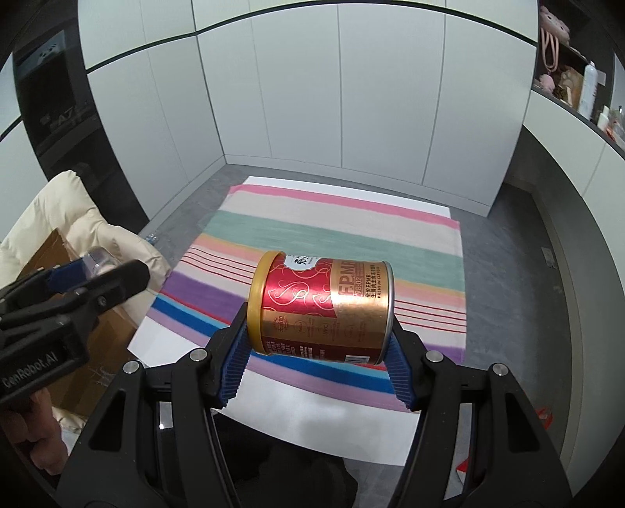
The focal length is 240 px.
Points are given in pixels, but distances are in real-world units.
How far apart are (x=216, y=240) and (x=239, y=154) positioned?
4.214 feet

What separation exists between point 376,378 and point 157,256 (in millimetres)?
455

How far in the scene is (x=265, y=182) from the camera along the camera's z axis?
2.065 feet

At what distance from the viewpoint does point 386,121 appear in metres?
1.032

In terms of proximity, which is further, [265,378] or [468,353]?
[468,353]

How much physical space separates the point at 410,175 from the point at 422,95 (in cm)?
45.1

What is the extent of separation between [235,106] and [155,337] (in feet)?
4.635

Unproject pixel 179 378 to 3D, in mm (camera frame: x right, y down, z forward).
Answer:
(-43, 43, 60)

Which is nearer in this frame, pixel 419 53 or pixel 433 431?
pixel 433 431

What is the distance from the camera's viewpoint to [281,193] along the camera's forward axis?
587mm

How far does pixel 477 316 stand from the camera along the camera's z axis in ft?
2.567

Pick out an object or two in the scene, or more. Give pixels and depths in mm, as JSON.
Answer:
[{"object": "yellow lid", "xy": [262, 303], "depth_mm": 100}, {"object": "mat", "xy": [332, 235], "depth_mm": 485}]

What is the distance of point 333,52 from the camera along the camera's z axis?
2.805 ft

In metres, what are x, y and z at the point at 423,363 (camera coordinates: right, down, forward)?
(0.039, 0.042, 0.072)

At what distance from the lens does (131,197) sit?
3.331 ft

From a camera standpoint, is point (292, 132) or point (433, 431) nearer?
point (433, 431)

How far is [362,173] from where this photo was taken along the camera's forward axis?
1318mm

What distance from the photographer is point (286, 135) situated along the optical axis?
1317mm
